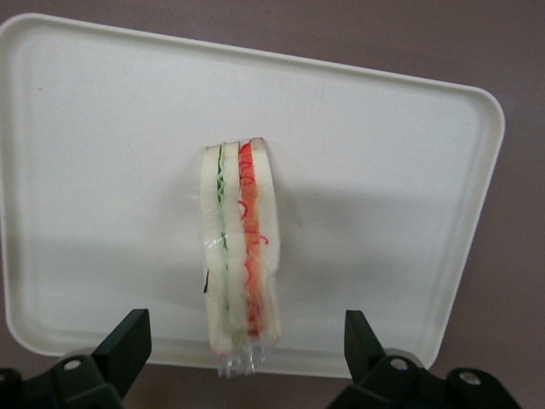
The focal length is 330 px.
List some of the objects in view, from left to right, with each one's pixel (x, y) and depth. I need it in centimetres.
wrapped sandwich: [241, 233], 20.3 cm
white plastic tray: [381, 179], 27.1 cm

